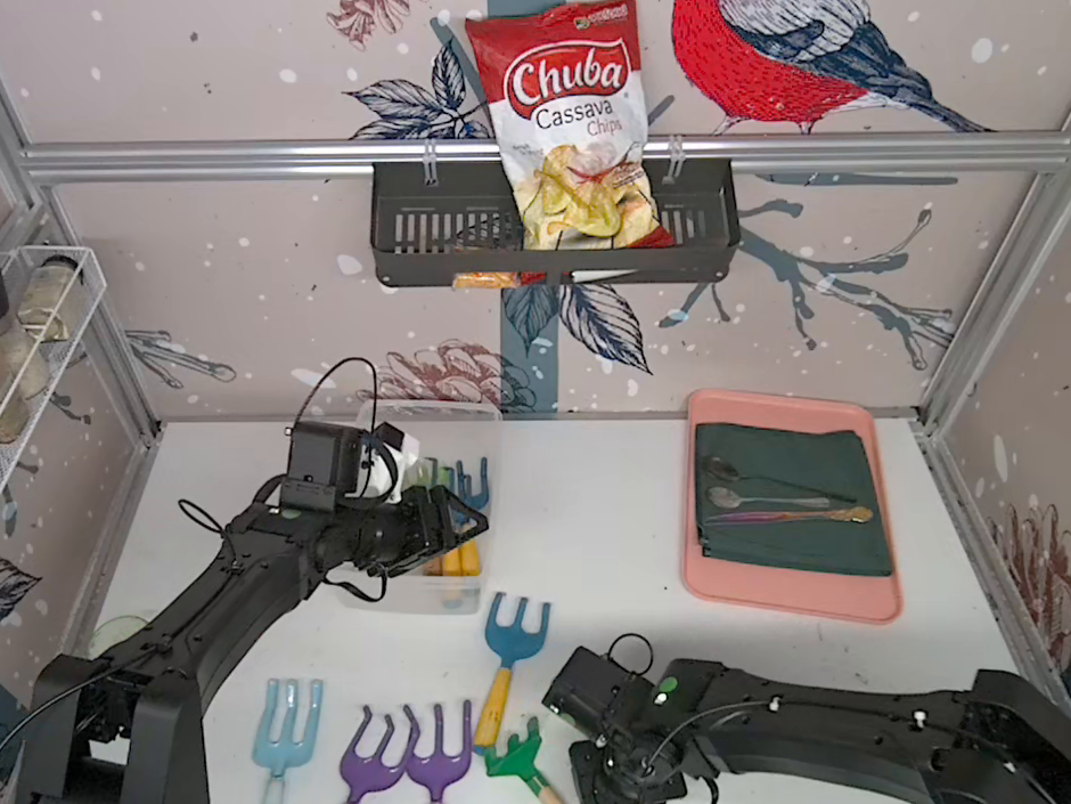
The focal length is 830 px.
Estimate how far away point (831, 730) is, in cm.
53.0
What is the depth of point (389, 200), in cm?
95.5
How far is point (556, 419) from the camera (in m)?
1.28
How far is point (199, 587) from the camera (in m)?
0.58
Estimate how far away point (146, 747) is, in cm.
46.3
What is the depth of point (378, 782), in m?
0.88
